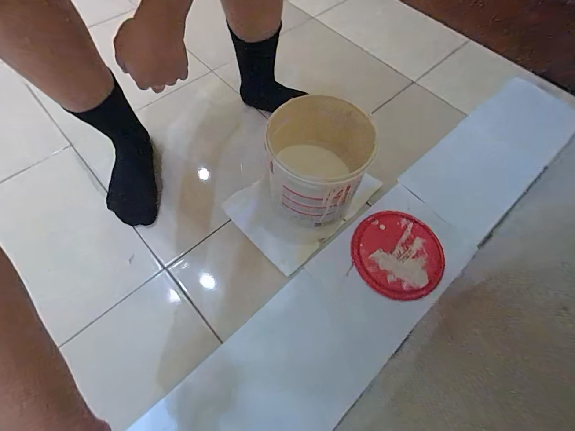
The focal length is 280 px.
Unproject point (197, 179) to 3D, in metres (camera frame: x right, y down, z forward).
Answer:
(-0.198, -0.079, 0.622)

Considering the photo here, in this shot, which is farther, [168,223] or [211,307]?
[168,223]

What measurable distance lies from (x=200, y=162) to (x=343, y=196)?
0.35 metres

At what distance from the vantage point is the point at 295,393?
477mm

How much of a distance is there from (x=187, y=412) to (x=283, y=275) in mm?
258

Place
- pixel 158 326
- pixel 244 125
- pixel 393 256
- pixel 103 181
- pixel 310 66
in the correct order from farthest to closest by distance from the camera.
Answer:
pixel 310 66
pixel 244 125
pixel 103 181
pixel 393 256
pixel 158 326

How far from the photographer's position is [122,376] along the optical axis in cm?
44.8

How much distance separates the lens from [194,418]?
17.27 inches

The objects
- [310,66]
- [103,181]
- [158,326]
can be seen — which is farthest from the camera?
[310,66]

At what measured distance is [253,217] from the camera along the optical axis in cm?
56.9

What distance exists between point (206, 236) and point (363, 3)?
96.0 centimetres

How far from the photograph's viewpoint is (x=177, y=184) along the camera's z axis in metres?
0.61

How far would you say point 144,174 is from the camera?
61.2cm

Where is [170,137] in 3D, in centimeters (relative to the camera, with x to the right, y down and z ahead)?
(-27.1, -18.1, 65.8)

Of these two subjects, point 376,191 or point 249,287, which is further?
point 376,191

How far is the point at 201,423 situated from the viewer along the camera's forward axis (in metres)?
0.44

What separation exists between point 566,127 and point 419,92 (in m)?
0.34

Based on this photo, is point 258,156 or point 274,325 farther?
point 258,156

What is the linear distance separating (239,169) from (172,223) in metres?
0.18

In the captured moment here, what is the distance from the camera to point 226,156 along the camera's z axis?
0.65m

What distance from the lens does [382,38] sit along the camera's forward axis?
0.96m

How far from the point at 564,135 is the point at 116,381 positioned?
1.05 metres

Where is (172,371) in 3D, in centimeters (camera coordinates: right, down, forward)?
(-18.5, 25.0, 45.3)
